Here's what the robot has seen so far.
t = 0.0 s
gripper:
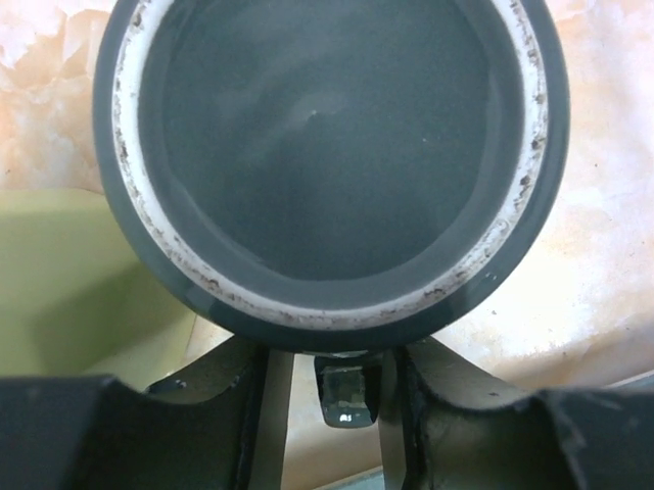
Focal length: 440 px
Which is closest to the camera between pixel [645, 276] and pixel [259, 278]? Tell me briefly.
Going with pixel [259, 278].

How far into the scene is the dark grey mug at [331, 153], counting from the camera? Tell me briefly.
Close to 8.3 centimetres.

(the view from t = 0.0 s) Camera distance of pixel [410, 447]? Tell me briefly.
That's 7.5 centimetres.

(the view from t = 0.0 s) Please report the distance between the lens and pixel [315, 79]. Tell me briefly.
Its depth is about 8.1 centimetres.

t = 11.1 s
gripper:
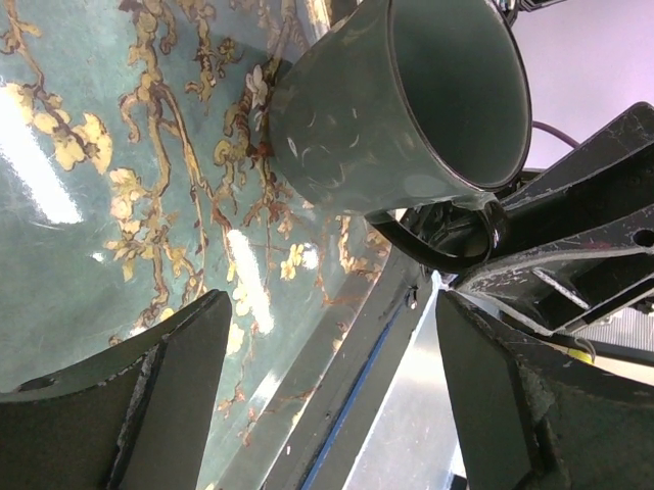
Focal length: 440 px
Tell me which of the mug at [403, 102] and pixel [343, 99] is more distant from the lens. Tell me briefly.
Pixel [343, 99] is further away.

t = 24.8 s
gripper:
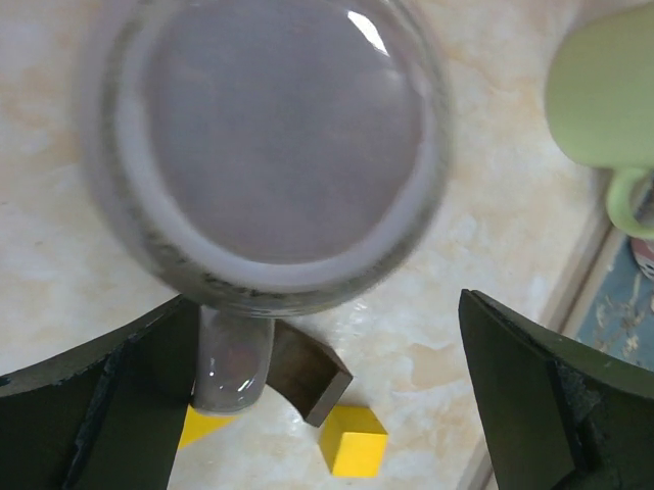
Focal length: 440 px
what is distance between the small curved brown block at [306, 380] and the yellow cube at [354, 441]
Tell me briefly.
Best guess: 4.5 centimetres.

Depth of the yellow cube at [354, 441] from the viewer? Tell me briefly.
It's 21.7 centimetres away.

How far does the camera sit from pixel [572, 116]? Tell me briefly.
22.7 centimetres from the camera.

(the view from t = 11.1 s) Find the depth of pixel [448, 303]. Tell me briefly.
13.5 centimetres.

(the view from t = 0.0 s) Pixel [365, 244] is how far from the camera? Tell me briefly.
Around 8.3 centimetres.

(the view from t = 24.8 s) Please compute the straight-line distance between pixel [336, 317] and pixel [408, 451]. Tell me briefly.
About 9.9 centimetres.

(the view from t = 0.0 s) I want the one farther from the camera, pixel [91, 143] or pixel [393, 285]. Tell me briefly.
Pixel [91, 143] is the more distant one.

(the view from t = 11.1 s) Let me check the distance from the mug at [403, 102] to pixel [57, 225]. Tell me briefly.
The distance is about 11.4 centimetres.

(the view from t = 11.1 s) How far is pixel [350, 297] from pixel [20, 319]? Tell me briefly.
I'd say 20.3 centimetres.

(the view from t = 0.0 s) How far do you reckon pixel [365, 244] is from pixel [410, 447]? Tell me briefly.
~3.6 centimetres

